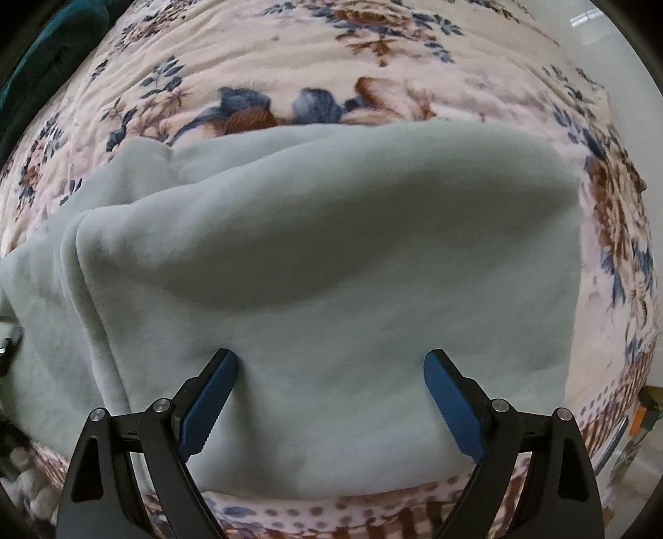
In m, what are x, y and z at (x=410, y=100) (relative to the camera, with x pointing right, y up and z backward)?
(0.072, 0.157, -0.175)

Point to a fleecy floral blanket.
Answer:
[373, 54]

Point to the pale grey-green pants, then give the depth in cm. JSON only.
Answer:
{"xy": [332, 257], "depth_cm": 11.2}

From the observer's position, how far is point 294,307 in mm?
118

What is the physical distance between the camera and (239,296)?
4.54 inches

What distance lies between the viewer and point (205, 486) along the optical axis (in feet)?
0.33

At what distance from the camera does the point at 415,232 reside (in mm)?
112

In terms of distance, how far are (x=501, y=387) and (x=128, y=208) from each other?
0.745 ft

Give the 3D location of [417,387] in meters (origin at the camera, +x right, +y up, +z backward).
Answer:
(0.045, -0.053, -0.116)

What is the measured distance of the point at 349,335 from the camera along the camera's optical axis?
117 millimetres

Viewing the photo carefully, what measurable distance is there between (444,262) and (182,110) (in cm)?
25.5

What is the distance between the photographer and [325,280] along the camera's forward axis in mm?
116

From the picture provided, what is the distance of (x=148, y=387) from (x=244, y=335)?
75mm

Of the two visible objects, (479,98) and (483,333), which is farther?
(479,98)

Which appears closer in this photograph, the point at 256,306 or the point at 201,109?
the point at 256,306

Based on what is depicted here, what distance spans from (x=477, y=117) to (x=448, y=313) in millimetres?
195

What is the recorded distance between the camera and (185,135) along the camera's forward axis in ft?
0.57

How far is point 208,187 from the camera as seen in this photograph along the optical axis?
0.10 meters
